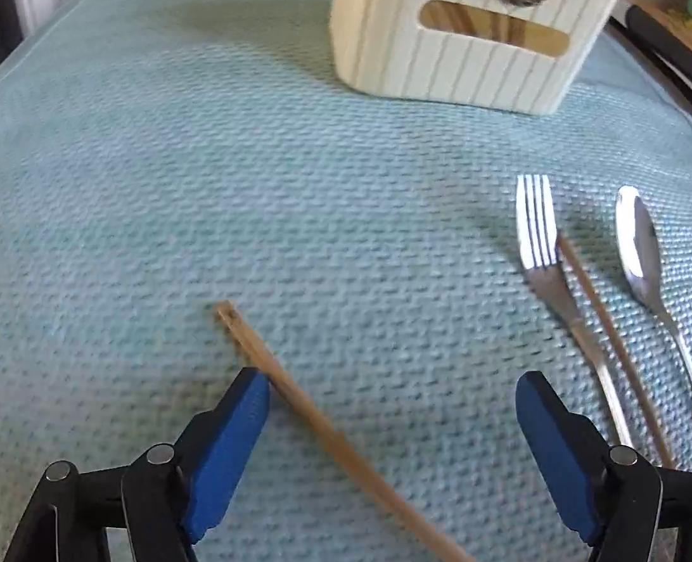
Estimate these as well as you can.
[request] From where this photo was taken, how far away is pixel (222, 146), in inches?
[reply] Somewhere near 7.0in.
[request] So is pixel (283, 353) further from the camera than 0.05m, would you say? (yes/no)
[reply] Yes.
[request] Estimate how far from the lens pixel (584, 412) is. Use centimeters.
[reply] Pixel (584, 412) sits about 12.6cm away.
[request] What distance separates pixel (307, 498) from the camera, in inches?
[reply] It's 4.2in away.
